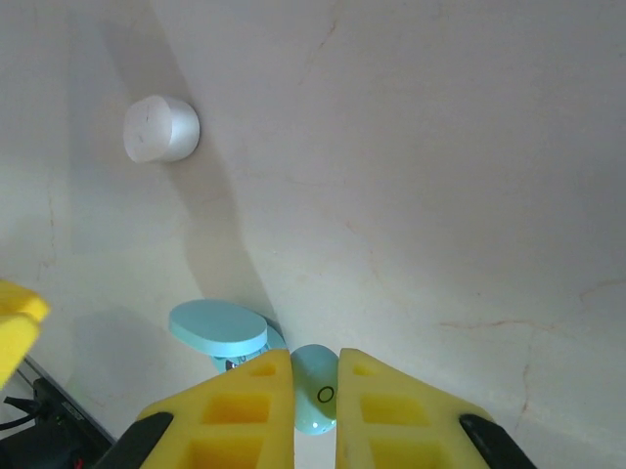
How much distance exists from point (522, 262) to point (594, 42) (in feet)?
0.259

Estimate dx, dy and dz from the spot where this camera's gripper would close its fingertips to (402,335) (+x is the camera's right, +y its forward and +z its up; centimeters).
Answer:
(4.2, 8.7, -1.4)

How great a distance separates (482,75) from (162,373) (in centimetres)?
30.4

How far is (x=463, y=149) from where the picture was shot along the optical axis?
15.6 centimetres

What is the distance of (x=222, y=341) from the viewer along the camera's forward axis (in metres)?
0.186

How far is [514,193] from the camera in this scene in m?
0.147

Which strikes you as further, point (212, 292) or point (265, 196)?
point (212, 292)

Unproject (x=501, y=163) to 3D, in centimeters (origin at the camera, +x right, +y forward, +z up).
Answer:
(7.4, 14.9, 2.8)

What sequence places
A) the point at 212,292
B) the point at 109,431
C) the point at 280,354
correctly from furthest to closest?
the point at 109,431 → the point at 212,292 → the point at 280,354

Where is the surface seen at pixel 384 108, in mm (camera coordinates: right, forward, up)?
(34, 175, 57)

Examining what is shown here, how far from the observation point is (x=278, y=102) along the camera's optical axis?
0.212 metres

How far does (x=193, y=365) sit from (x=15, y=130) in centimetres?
38.8

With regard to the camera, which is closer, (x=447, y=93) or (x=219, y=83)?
(x=447, y=93)

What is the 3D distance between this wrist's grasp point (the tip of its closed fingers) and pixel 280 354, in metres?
0.013

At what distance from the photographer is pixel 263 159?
22.2 centimetres

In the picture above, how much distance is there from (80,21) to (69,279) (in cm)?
25.1

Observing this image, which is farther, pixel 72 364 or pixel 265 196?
pixel 72 364

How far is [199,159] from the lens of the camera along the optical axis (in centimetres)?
25.6

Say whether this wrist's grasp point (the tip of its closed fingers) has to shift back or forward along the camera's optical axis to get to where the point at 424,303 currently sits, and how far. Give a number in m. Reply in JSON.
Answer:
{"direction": "forward", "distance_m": 0.079}

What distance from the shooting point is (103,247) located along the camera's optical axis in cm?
35.1

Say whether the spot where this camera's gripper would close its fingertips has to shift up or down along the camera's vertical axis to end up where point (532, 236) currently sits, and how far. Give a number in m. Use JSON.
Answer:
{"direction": "up", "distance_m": 0.033}

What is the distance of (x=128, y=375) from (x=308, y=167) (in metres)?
0.273

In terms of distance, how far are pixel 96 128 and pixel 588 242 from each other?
1.196 ft

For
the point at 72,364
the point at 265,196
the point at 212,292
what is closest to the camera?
the point at 265,196

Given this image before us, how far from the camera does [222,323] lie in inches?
7.97

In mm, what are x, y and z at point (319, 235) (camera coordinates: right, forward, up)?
(4, 204, -1)

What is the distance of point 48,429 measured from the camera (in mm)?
404
